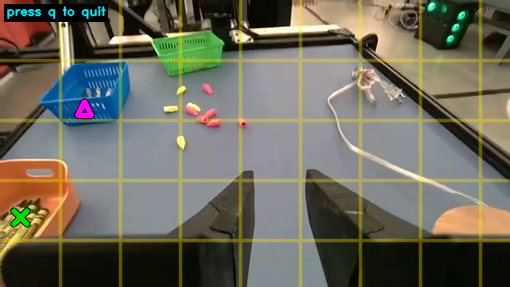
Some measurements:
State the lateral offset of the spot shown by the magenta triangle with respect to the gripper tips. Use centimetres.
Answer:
29.6cm left
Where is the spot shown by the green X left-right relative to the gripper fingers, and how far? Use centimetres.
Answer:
28.1cm left
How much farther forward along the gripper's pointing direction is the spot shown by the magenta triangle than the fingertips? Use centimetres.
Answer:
32.7cm
